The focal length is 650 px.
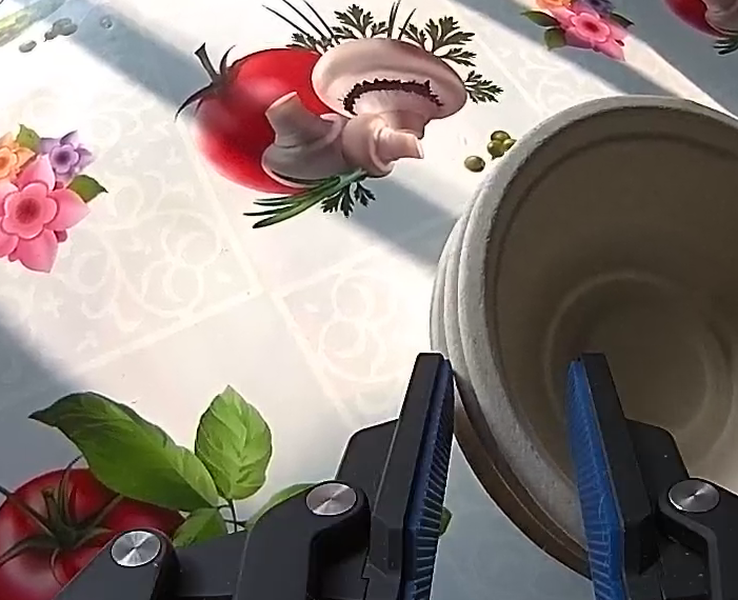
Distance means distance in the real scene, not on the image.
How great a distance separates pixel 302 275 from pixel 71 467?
90 mm

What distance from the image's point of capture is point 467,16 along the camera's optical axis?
0.844 feet

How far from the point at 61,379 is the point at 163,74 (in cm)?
11.6

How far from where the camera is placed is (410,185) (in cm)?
21.4

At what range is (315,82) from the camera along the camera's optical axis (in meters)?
0.228

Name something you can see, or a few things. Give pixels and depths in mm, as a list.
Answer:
- bowls [677, 313]: 179 mm
- worktop [139, 240]: 192 mm

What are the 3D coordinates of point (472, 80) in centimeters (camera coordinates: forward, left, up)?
(24.0, -3.9, 8.5)

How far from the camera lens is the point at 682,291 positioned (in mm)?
179

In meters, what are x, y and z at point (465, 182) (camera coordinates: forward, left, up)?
(0.218, -0.033, 0.040)

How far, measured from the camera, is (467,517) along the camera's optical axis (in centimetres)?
17.0

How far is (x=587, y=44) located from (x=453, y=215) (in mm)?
120

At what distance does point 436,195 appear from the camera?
214 millimetres

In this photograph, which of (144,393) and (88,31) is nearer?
(144,393)

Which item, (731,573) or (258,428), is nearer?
(731,573)

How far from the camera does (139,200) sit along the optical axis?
19.8 centimetres

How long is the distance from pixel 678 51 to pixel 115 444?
29.2cm

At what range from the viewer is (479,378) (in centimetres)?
12.0

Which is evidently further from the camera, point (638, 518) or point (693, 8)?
point (693, 8)
